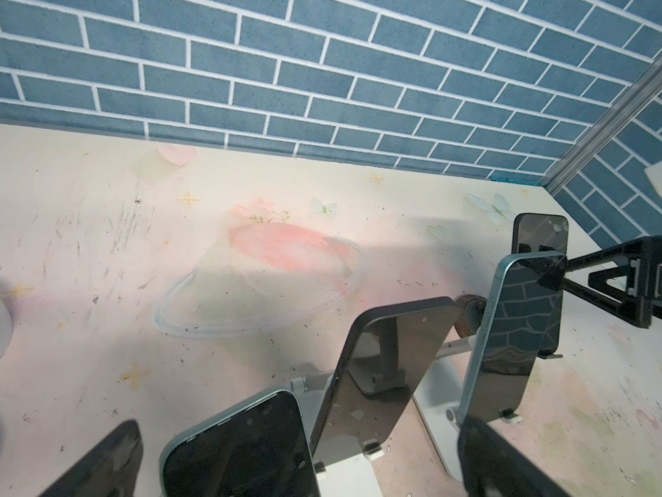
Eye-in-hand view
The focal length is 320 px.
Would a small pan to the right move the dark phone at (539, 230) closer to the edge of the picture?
no

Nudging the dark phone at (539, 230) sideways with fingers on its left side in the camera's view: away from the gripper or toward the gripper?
away from the gripper

